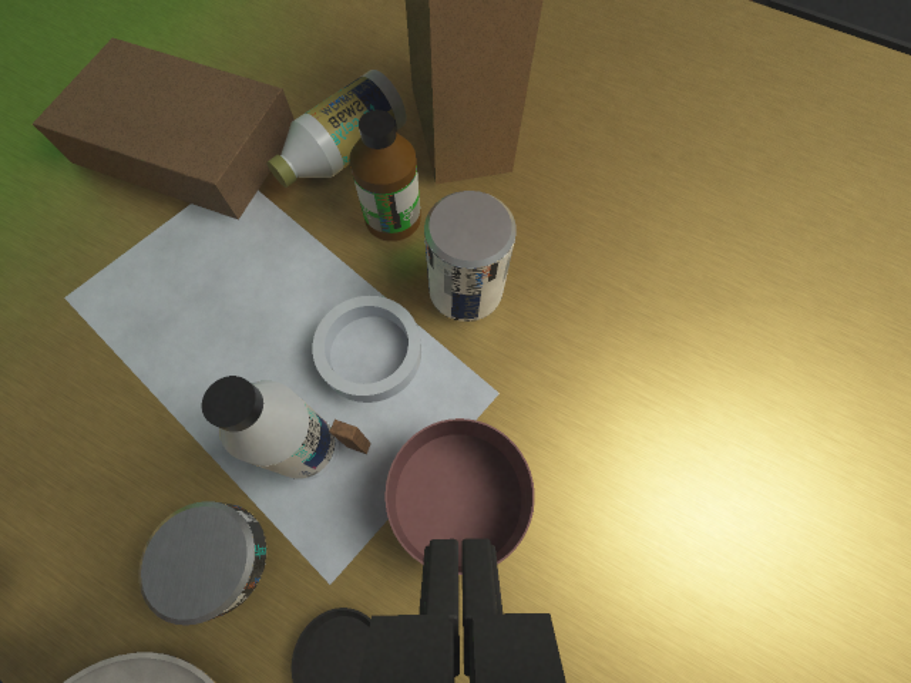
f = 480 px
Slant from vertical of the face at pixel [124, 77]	90 degrees
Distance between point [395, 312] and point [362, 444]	12.6 cm
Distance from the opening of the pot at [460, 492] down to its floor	5.3 cm
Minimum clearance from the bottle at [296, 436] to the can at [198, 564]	4.0 cm
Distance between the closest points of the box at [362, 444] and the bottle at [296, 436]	0.8 cm
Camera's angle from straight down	22 degrees
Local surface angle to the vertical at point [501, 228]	90 degrees
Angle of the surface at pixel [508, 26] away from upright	0 degrees
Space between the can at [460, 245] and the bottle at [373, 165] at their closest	4.9 cm
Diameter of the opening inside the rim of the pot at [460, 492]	10.8 cm
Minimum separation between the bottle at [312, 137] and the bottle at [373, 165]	4.0 cm
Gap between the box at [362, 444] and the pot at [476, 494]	3.3 cm
